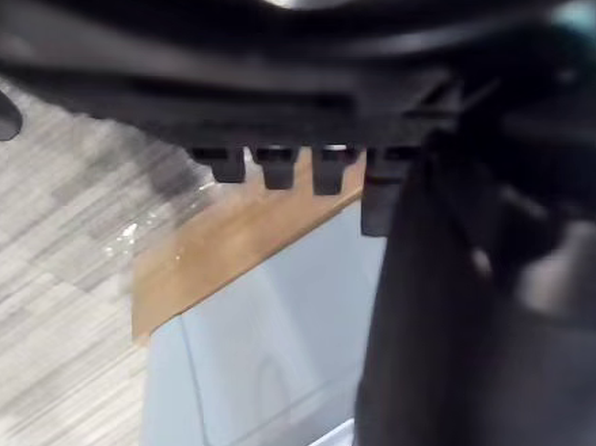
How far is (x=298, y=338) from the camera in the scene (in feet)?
1.601

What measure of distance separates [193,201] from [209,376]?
0.333m

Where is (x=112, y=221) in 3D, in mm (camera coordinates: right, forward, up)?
(-371, 823, 2)

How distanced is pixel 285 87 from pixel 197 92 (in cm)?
1.2

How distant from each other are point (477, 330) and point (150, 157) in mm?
773

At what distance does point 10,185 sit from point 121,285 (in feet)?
1.127

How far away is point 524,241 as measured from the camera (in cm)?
4.3

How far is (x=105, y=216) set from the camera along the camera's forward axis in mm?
809

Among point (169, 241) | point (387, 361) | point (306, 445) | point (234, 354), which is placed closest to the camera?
point (387, 361)

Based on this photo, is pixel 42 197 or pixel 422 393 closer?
pixel 422 393

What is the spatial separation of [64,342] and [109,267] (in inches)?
11.06

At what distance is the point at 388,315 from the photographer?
0.209 feet

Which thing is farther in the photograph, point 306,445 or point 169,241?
point 169,241

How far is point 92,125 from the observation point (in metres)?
0.677

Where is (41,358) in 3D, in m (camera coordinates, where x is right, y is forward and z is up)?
(-0.638, 1.046, -0.338)

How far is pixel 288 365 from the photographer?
0.470 metres

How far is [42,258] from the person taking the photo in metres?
0.830

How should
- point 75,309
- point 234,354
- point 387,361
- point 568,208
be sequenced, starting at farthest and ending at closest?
point 75,309 → point 234,354 → point 387,361 → point 568,208

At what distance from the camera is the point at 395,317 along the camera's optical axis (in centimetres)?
6.1

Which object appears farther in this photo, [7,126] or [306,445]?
[7,126]

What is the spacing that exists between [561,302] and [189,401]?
543 millimetres

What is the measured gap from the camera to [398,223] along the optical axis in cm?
6.1

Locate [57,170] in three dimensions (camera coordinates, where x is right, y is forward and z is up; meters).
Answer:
(-0.414, 0.712, 0.091)
